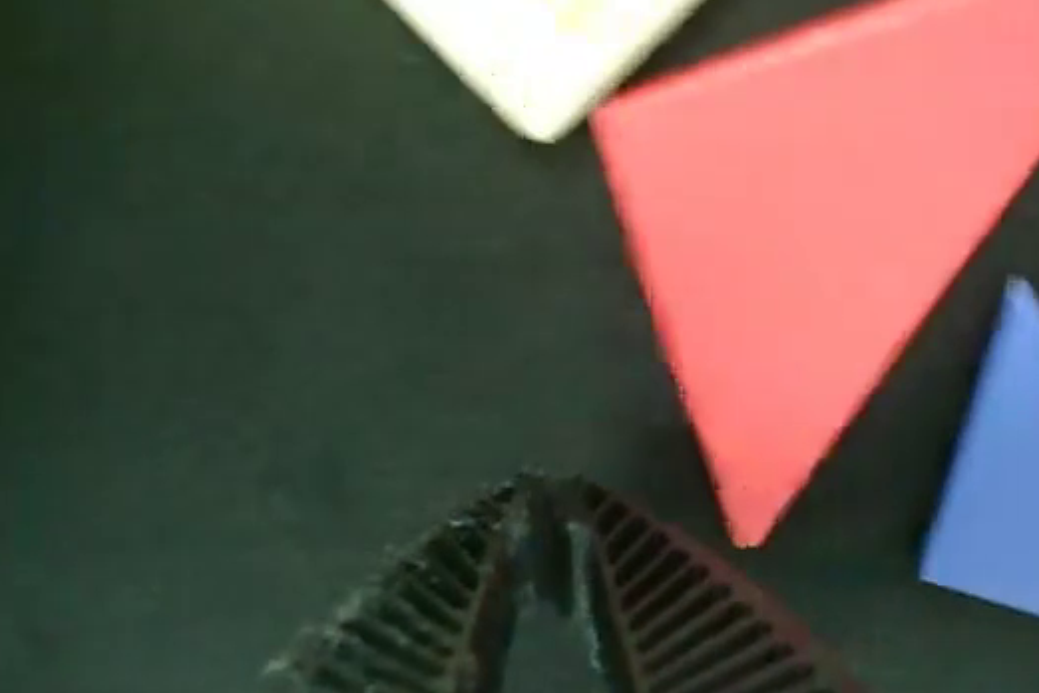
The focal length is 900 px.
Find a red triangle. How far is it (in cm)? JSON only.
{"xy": [858, 216], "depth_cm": 11.6}
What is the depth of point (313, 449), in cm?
13.6
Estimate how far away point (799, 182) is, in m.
0.114
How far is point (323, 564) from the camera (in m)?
0.147
